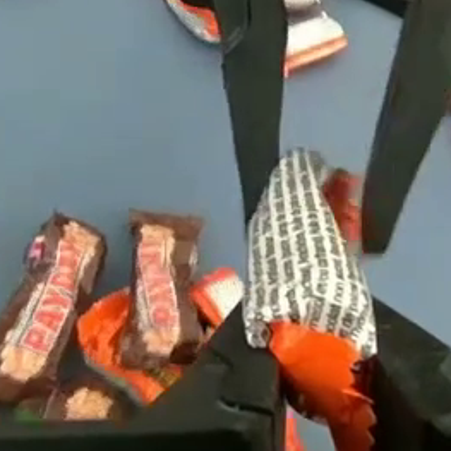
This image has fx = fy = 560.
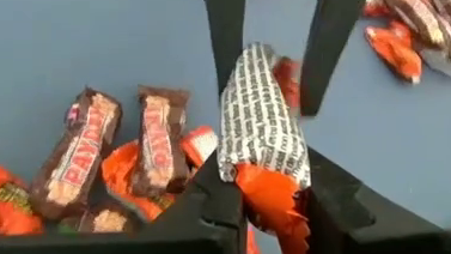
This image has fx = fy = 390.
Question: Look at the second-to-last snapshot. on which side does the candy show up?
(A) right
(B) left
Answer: B

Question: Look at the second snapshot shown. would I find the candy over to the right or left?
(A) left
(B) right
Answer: A

